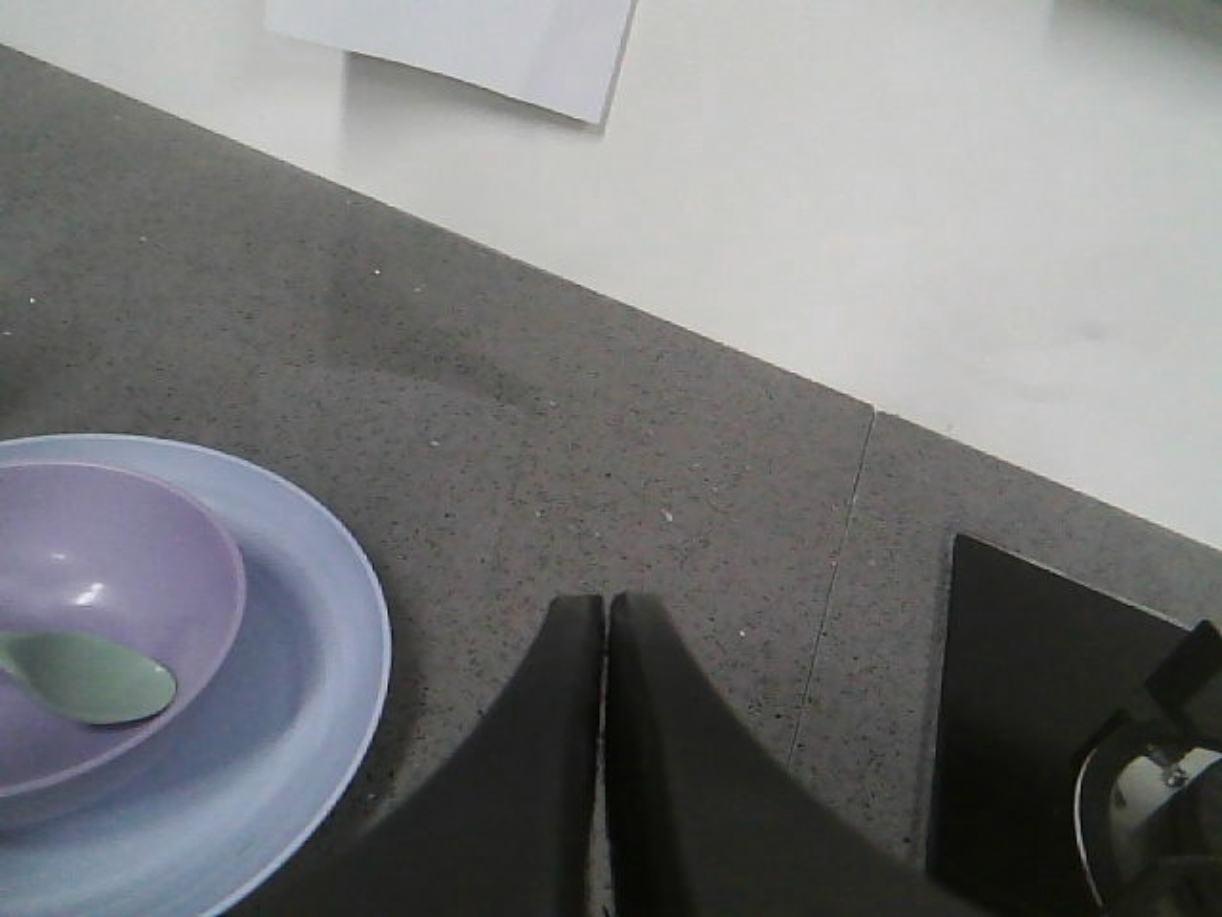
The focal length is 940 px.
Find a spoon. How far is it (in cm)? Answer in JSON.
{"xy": [83, 677], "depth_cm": 33.3}
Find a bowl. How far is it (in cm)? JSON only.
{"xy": [111, 554], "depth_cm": 36.8}
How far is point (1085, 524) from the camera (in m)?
0.607
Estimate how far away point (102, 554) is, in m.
0.368
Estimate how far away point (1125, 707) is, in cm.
48.0
